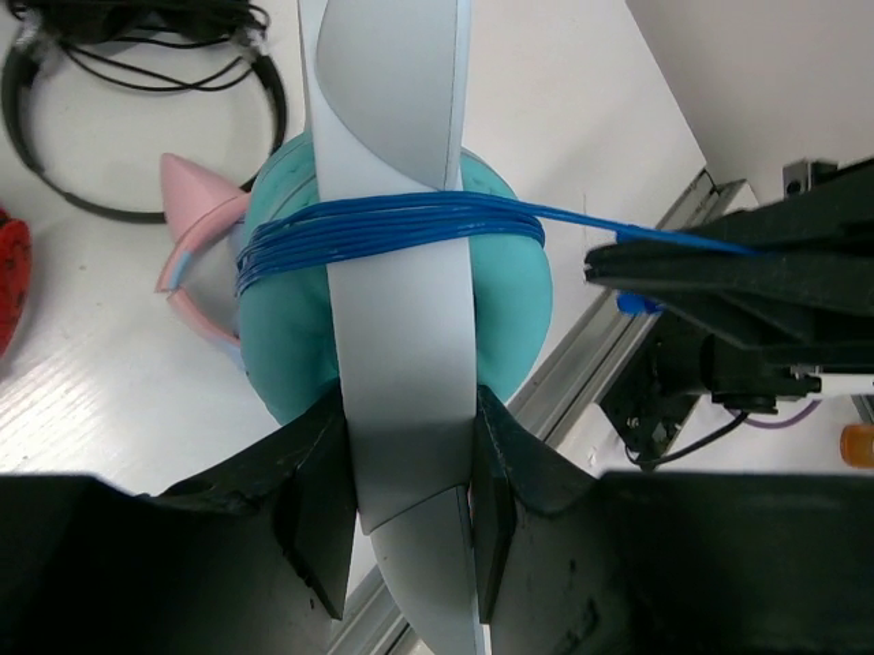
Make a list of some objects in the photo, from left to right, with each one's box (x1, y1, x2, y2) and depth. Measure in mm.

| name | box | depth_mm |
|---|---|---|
| red object | [0, 209, 31, 356] | 250 |
| pink cat ear headband | [156, 154, 250, 363] | 300 |
| teal headphones | [239, 132, 552, 424] | 120 |
| orange object | [840, 424, 874, 469] | 763 |

